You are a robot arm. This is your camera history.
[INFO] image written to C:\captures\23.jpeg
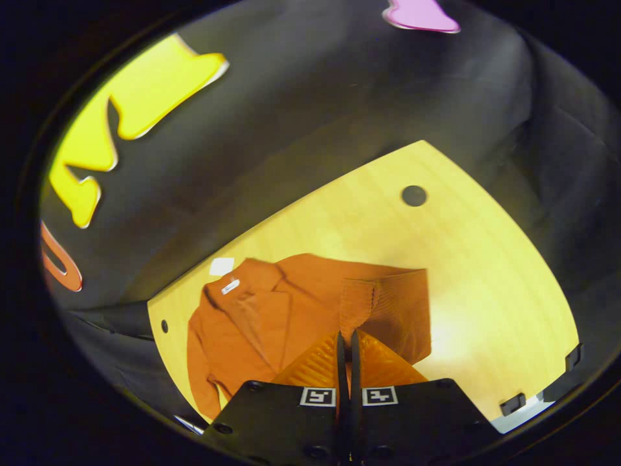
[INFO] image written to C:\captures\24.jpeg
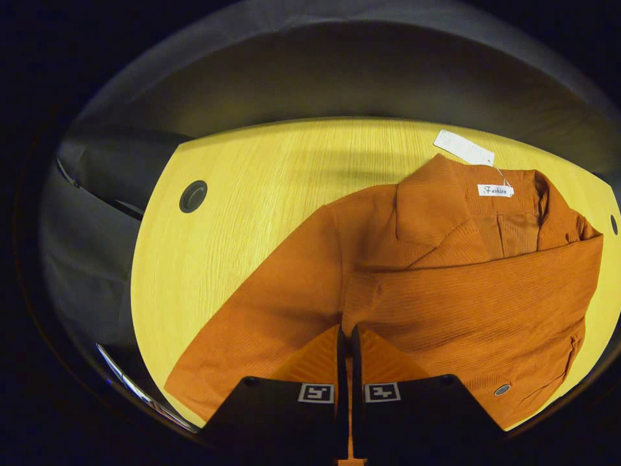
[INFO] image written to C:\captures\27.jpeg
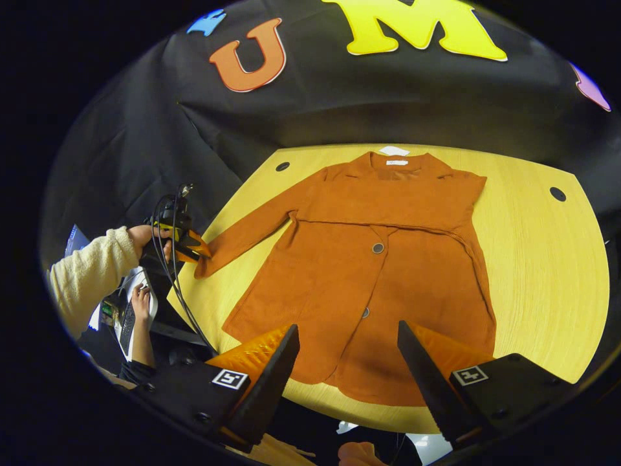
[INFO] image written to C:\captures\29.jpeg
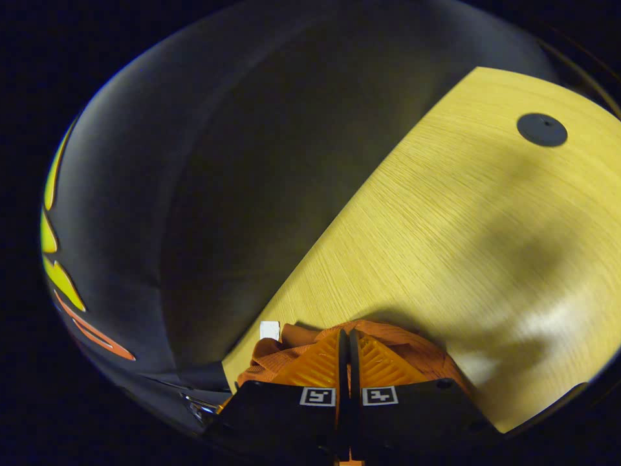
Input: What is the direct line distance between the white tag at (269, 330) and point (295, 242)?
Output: The actual distance between the white tag at (269, 330) and point (295, 242) is close to 19.6 cm.
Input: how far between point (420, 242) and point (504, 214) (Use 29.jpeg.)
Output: The straight-line distance between point (420, 242) and point (504, 214) is 8.1 cm.
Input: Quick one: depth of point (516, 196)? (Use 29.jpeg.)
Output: Along the camera's viewing axis, point (516, 196) is 9.8 cm out.
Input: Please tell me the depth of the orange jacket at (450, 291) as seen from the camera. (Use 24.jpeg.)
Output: The scene depth at the orange jacket at (450, 291) is 14.2 cm.
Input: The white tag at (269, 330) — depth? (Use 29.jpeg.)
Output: Measured from the camera, the white tag at (269, 330) is 32.9 cm away.
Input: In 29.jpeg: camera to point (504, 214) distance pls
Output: The estimated depth of point (504, 214) from the camera is 10.5 cm.
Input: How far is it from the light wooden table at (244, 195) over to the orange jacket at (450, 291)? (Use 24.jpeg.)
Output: Between the light wooden table at (244, 195) and the orange jacket at (450, 291), the distance is 26.1 cm.
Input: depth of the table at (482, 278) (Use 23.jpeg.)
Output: From the lens, the table at (482, 278) is about 24.5 cm away.
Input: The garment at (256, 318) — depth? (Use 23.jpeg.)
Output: Relative to the camera, the garment at (256, 318) sits at a depth of 37.6 cm.
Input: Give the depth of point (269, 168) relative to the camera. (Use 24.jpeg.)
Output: From where the picture was taken, point (269, 168) is about 26.0 cm away.
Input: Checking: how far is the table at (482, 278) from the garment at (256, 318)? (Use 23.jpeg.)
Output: The estimated distance from the garment at (256, 318) to the table at (482, 278) is 42.7 cm.
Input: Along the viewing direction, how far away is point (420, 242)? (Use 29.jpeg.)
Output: The distance between the lens and point (420, 242) is 16.5 cm.
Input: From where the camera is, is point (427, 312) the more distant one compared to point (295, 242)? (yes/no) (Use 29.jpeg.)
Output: no
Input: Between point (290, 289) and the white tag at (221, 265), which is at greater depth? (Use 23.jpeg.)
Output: Of the pair point (290, 289) and the white tag at (221, 265), the one farther out is the white tag at (221, 265).
